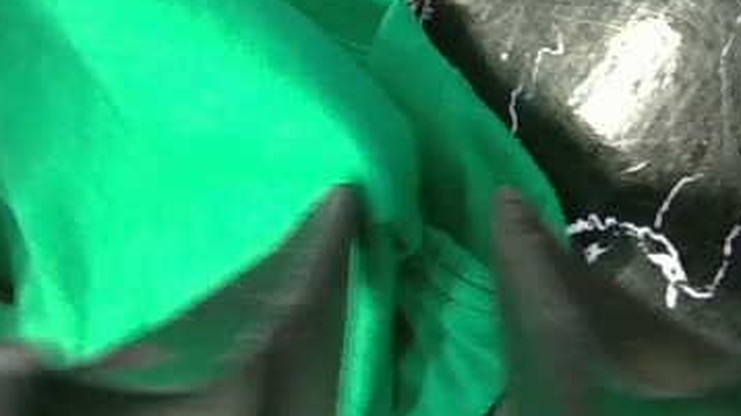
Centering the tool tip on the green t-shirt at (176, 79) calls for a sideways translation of 2.2 inches to the left.
